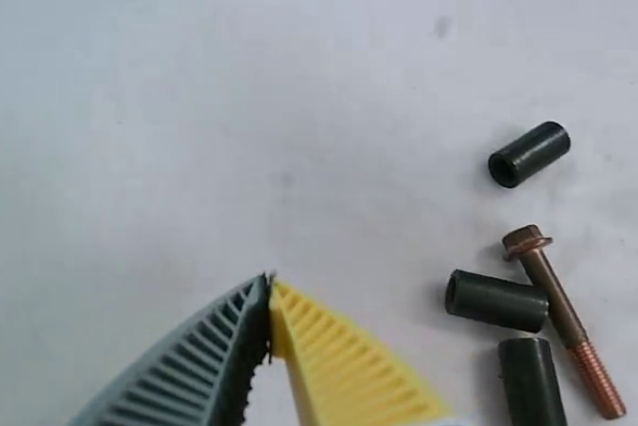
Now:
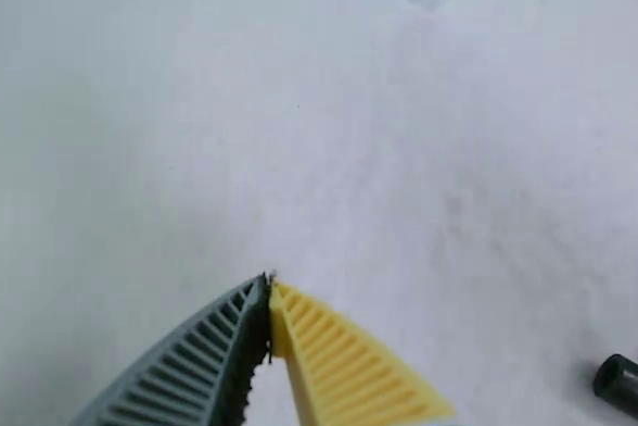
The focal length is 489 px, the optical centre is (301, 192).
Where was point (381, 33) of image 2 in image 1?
[183, 46]
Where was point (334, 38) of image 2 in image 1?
[138, 63]
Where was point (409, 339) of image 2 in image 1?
hidden
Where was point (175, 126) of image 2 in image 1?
out of view
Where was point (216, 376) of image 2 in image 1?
on the gripper
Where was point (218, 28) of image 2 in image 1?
[15, 85]
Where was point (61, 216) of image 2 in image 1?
out of view
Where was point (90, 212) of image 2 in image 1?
out of view
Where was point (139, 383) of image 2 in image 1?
on the gripper
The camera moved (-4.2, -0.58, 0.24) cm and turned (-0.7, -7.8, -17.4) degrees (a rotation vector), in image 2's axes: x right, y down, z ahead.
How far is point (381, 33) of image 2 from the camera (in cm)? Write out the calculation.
In image 1: (183, 46)
Lens distortion: small
Corrected for the turn = (183, 46) rotated by (0.7, 7.8, 17.4) degrees = (299, 24)
Disparity in x = 299 - 381 = -82 px
Pixels from centre = 299 - 301 = -2 px
Depth = (focal length × move right - pixels from centre × move ahead) / disparity = (489 × (-4.2) - (-2) × 0.24) / (-82) = (-2053.8 - (-0.48)) / (-82) = -2053.32 / (-82) = 25.0 cm
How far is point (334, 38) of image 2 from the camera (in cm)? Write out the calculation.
In image 1: (138, 63)
Lens distortion: small
Corrected for the turn = (138, 63) rotated by (0.7, 7.8, 17.4) degrees = (253, 29)
Disparity in x = 253 - 334 = -81 px
Pixels from centre = 253 - 301 = -48 px
Depth = (focal length × move right - pixels from centre × move ahead) / disparity = (489 × (-4.2) - (-48) × 0.24) / (-81) = (-2053.8 - (-11.52)) / (-81) = -2042.28 / (-81) = 25.2 cm
